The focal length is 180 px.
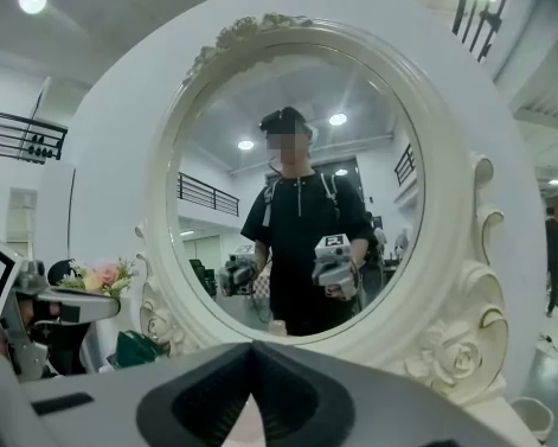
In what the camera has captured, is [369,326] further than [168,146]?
No

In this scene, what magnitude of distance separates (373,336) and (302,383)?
0.171 m

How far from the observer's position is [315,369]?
0.208 feet

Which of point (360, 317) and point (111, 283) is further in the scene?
point (111, 283)

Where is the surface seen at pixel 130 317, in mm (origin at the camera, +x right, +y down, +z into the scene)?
(-382, 236, 325)

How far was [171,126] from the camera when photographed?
13.82 inches

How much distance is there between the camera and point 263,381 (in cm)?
7.5

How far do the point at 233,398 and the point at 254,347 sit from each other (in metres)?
0.031

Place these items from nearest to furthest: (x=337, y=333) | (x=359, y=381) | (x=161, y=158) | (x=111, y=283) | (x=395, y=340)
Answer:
(x=359, y=381) < (x=395, y=340) < (x=337, y=333) < (x=111, y=283) < (x=161, y=158)

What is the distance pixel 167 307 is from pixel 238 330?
0.155m

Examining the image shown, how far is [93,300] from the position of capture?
0.409 feet

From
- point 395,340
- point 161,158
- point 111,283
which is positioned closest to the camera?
point 395,340

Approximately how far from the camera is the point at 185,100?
0.353m

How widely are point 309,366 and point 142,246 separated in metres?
0.424

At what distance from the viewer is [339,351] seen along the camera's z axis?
183 mm

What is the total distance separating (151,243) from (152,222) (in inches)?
1.83

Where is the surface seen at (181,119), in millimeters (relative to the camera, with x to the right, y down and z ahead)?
(-215, -255, 362)

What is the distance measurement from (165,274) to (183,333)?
12.4 centimetres

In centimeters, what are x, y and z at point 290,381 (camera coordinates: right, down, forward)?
(0.8, 6.8, 6.1)

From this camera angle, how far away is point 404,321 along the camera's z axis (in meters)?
0.170

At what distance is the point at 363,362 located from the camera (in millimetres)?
170

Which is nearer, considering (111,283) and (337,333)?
(337,333)

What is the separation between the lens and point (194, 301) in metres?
0.278
